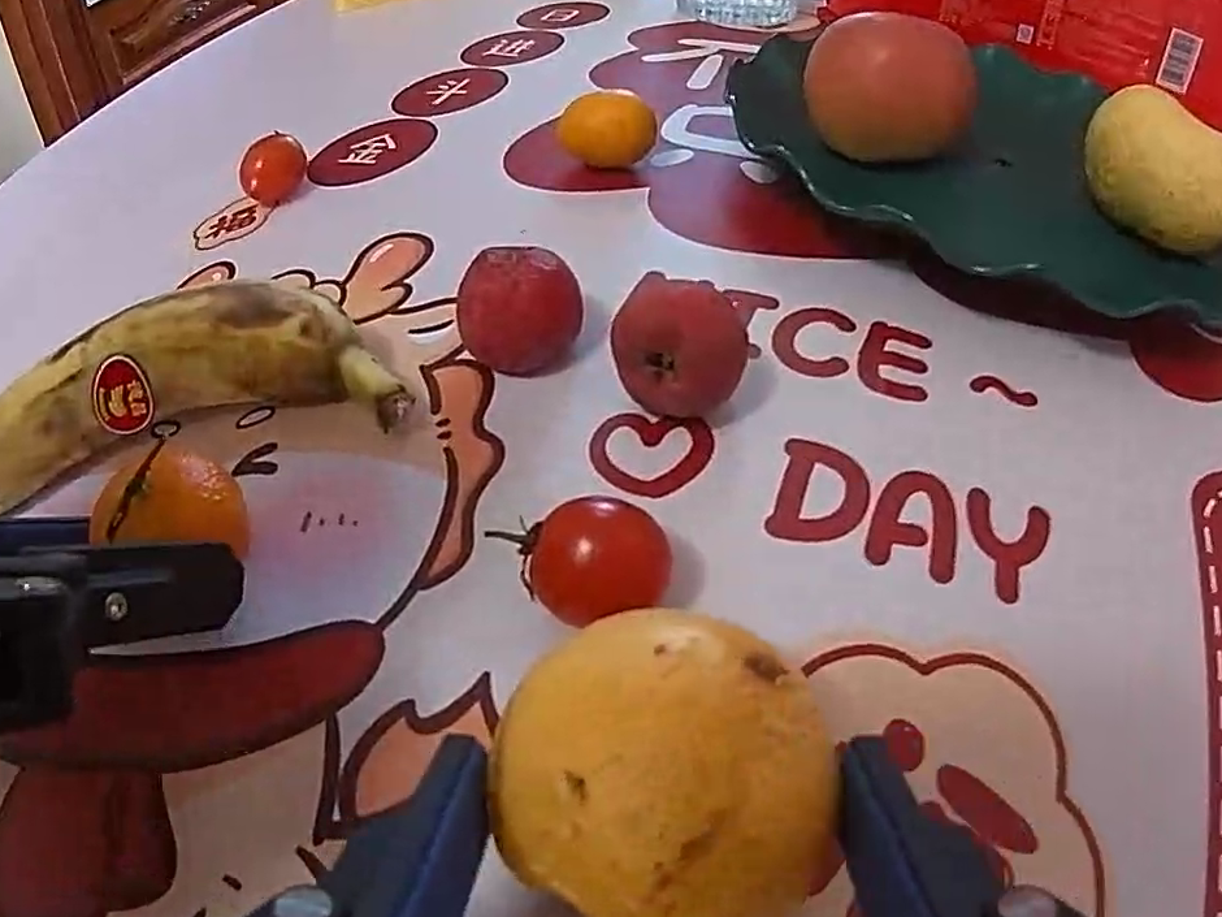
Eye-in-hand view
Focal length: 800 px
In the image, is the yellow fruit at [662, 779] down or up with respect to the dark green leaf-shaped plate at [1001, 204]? down
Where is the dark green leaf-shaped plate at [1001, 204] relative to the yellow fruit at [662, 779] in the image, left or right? right
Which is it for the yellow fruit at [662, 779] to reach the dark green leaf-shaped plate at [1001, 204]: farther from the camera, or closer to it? farther
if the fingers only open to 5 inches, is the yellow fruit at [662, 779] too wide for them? No.
